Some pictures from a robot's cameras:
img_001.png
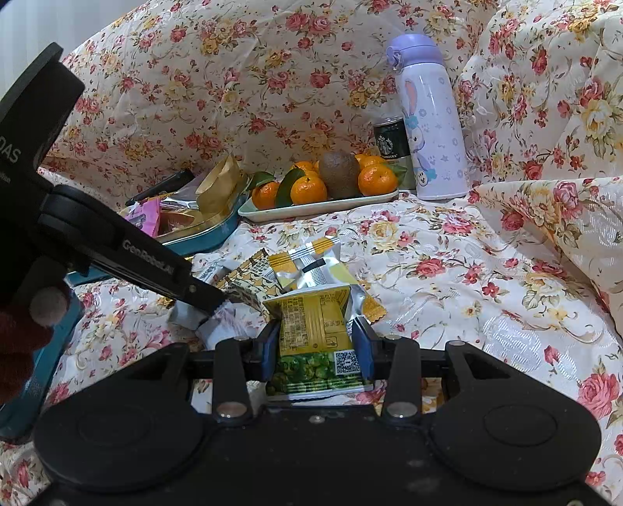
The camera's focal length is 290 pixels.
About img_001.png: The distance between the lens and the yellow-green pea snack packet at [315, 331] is 13.2 cm.
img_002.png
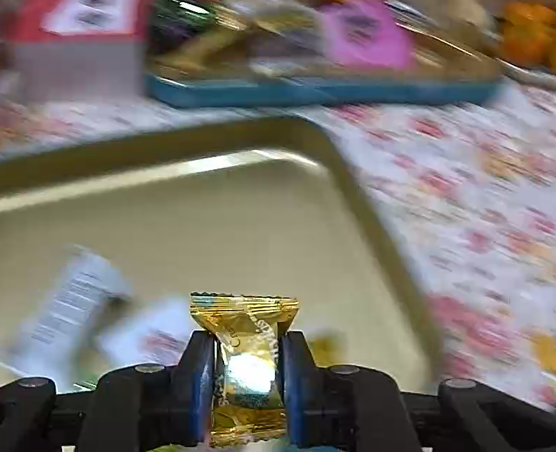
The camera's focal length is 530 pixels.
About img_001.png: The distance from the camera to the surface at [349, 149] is 41.2 cm.
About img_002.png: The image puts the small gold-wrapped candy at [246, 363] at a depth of 14.3 cm.
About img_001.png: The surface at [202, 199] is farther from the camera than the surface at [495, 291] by 15.7 cm.
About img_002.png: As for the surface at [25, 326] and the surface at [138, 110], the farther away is the surface at [138, 110].
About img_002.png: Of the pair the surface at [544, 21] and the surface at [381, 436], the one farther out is the surface at [544, 21].
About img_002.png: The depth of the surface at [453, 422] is 8.6 cm.
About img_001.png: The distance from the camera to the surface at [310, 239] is 26.8 cm.
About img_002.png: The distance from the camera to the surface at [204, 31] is 39.4 cm.
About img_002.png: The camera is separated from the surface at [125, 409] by 8.2 cm.
